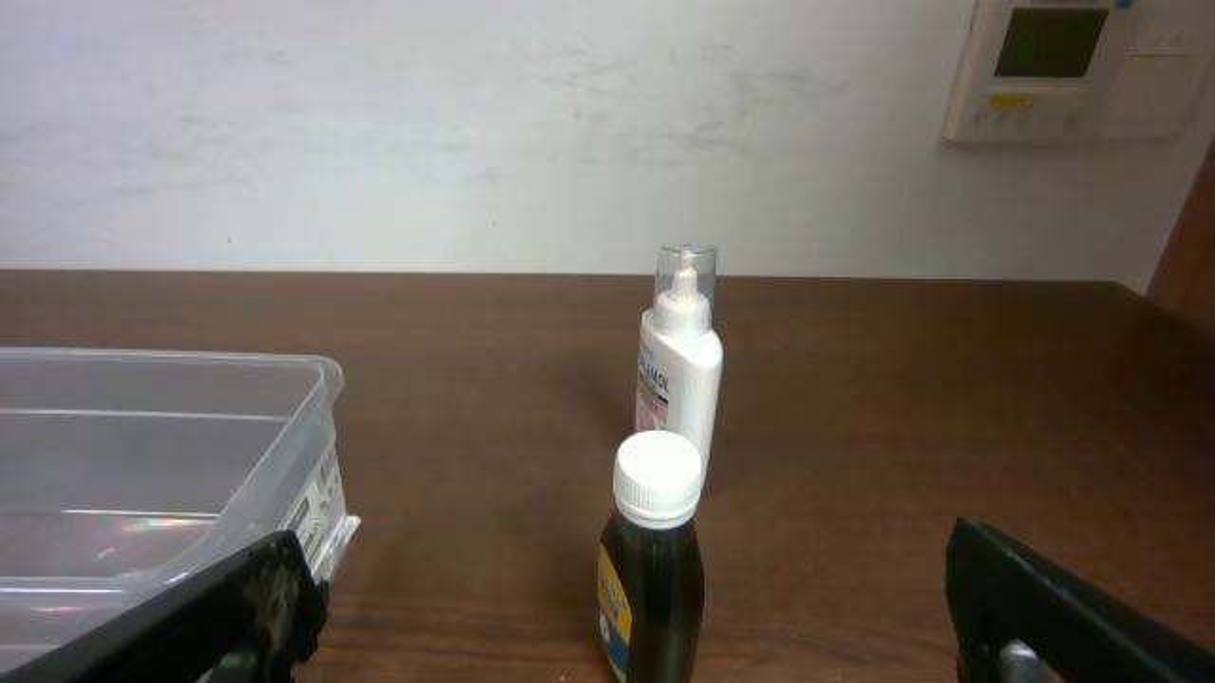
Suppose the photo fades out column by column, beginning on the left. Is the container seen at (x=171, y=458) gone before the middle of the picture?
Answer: yes
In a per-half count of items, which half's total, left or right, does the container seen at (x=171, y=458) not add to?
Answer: right
